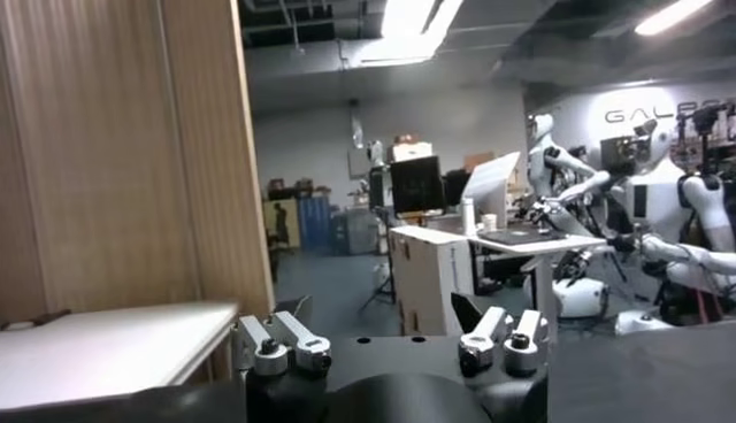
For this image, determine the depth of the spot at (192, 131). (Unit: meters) It's 1.310 m away.
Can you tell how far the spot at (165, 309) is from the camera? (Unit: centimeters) Around 114.5 cm.
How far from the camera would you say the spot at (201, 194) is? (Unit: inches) It's 52.0 in away.
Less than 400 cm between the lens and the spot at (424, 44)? Nope
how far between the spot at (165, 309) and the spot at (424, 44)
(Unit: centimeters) 579.5 cm
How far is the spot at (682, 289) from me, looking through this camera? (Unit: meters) Around 1.911 m.
